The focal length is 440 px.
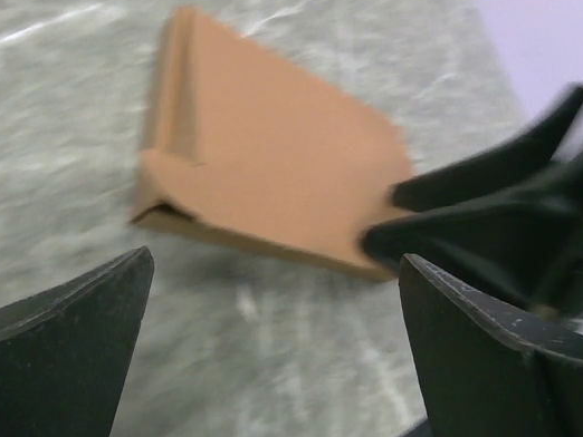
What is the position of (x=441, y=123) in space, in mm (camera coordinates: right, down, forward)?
(172, -109, 496)

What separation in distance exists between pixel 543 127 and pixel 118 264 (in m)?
0.221

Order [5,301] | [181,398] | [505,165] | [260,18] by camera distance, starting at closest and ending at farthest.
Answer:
[5,301] < [181,398] < [505,165] < [260,18]

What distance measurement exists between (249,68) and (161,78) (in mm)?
50

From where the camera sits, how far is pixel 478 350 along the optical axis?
8.6cm

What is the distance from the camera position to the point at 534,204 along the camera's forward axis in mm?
168

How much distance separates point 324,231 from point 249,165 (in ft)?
0.160

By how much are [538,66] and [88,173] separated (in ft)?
2.369

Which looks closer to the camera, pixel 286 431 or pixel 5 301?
pixel 5 301

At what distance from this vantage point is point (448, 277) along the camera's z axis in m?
0.118

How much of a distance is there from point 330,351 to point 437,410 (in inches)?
6.99

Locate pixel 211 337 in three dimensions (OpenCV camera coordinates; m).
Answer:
(-0.043, 0.064, 0.236)

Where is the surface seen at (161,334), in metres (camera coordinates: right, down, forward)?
(-0.065, 0.059, 0.220)

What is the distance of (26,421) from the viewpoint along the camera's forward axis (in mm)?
82

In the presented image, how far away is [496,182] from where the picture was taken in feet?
0.820

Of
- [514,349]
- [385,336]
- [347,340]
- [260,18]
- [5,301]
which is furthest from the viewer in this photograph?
[260,18]

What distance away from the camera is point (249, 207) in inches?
7.38

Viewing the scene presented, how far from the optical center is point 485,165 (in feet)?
0.817

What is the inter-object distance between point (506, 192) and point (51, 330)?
169 millimetres

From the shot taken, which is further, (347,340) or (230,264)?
(347,340)

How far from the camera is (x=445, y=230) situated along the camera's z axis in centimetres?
19.6

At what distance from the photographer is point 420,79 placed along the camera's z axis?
50.2 centimetres

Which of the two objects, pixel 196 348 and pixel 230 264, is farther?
pixel 230 264
